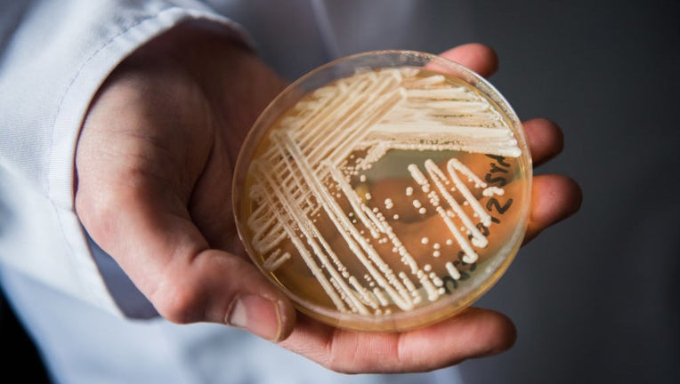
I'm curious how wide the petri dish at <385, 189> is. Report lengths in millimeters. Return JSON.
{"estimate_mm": 91}
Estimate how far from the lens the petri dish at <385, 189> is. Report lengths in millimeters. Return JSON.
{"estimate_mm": 229}
